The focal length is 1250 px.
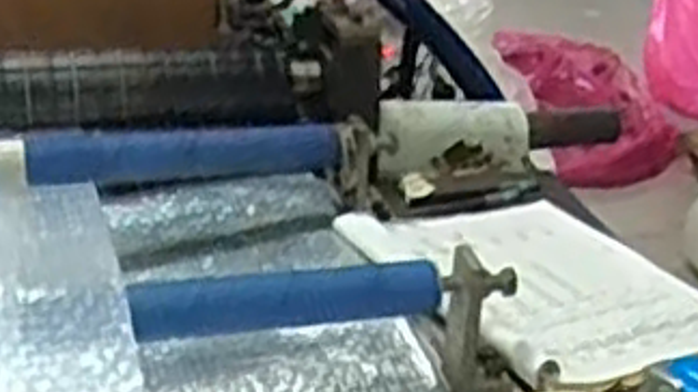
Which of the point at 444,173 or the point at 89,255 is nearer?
the point at 89,255

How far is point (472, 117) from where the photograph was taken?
1.219 meters

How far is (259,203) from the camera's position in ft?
3.582

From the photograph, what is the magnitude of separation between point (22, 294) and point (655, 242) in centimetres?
227.5

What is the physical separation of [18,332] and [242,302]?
133 mm

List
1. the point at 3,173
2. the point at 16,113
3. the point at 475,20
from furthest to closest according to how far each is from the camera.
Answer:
the point at 475,20
the point at 16,113
the point at 3,173

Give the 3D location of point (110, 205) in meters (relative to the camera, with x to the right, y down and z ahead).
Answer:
(-0.207, 0.009, 1.113)

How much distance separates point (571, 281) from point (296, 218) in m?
0.239

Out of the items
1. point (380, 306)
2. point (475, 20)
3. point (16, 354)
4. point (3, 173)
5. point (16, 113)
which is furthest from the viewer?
point (475, 20)

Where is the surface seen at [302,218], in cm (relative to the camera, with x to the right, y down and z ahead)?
(-3.9, 1.9, 105.8)

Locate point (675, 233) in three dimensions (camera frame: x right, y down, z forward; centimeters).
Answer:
(75.4, 8.6, 283.2)

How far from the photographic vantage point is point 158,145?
3.293ft

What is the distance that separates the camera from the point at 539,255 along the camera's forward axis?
3.365 feet

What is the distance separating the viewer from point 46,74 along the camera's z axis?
1093 millimetres

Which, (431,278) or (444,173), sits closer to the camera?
(431,278)

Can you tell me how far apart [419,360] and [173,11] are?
1.689 ft

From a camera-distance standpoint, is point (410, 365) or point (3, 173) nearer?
point (410, 365)

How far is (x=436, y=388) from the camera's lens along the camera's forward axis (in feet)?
2.667

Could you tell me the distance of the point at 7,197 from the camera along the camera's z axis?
95.9 centimetres

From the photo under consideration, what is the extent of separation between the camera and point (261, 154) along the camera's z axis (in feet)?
3.353

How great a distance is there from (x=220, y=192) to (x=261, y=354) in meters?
0.286

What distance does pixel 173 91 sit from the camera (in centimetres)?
112.2

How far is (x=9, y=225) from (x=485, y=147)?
1.627ft
